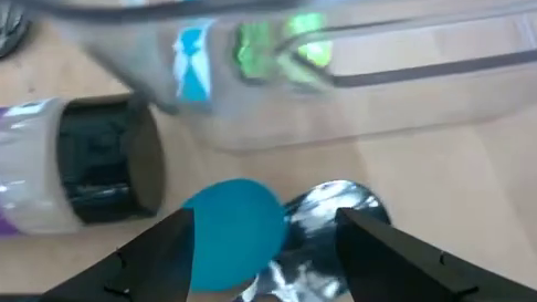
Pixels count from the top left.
Q: Starting at the shiny spoon at [318, 216] in the picture, which direction, right or left, leads horizontally to the teal spoon at [230, 248]?
A: Left
Q: Copying the photo's arrangement of the purple bottle at [6, 180] and the teal spoon at [230, 248] onto a shelf, which side would the purple bottle at [6, 180] occupy, right or left?
A: Left
Q: If this photo were rotated 90 degrees clockwise, would the shiny spoon at [318, 216] be above or below the purple bottle at [6, 180]?
A: Below
